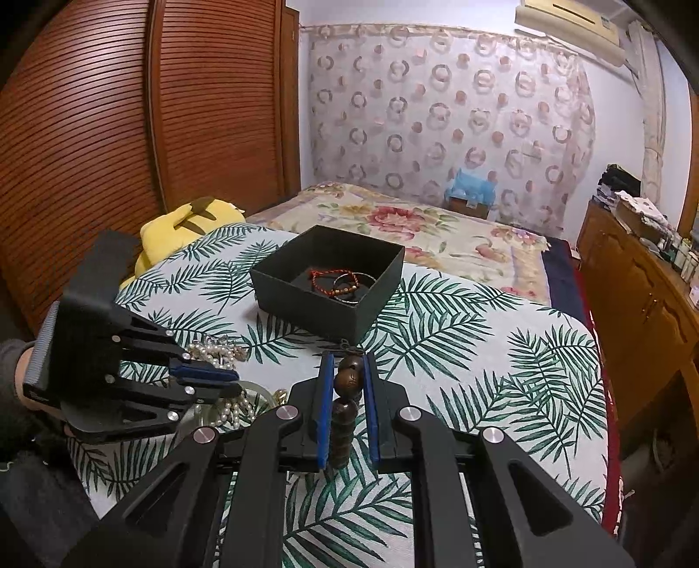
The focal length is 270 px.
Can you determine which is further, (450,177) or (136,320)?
(450,177)

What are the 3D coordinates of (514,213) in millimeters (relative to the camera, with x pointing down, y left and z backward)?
(-621, -1271, -1704)

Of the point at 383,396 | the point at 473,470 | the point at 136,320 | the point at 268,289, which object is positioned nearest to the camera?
the point at 473,470

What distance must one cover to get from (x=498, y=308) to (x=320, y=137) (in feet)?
7.444

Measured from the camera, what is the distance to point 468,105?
4.742 ft

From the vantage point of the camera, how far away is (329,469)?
167 mm

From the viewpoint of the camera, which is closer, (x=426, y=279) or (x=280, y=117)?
(x=426, y=279)

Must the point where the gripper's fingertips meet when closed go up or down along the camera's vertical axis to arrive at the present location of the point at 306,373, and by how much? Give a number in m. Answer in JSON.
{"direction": "down", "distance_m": 0.036}

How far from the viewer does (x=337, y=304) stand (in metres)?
0.228

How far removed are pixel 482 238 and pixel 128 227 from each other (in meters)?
1.442

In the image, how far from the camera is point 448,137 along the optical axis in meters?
1.657

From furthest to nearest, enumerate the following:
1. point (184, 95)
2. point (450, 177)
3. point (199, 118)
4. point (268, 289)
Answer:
point (450, 177)
point (199, 118)
point (184, 95)
point (268, 289)

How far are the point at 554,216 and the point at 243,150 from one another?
2.102 metres

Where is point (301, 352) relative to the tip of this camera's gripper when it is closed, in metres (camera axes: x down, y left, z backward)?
(0.020, 0.047, -0.128)

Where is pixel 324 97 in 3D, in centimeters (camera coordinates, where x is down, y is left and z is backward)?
(-165.3, 20.0, -181.0)

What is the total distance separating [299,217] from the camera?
1.136 meters

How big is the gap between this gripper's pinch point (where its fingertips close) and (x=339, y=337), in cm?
12.6

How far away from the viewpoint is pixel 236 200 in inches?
44.10

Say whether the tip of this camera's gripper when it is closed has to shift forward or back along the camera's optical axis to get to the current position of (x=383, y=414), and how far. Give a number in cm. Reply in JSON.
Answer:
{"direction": "back", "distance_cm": 5.0}

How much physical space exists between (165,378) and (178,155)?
0.914 m

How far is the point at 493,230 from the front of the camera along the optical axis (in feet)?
3.787

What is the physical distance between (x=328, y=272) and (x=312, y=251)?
0.041 meters

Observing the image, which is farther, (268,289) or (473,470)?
(268,289)

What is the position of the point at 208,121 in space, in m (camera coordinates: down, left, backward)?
(-0.695, 0.561, -0.804)

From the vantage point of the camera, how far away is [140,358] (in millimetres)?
162

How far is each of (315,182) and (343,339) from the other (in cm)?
236.9

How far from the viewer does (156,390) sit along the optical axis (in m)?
0.141
